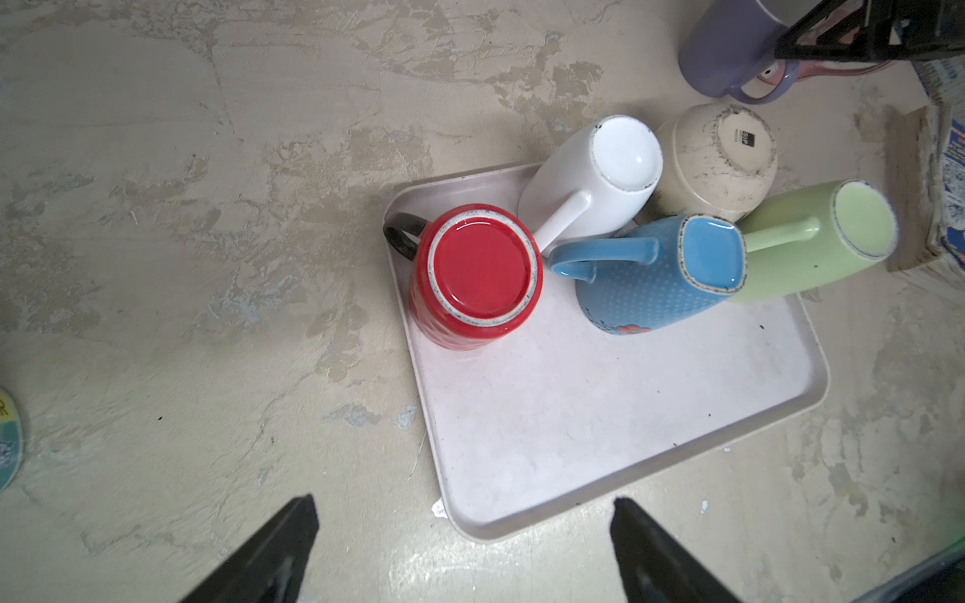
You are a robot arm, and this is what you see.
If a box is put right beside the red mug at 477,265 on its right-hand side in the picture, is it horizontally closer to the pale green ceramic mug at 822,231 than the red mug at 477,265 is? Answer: yes
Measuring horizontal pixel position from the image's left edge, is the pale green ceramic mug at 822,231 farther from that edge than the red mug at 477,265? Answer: yes
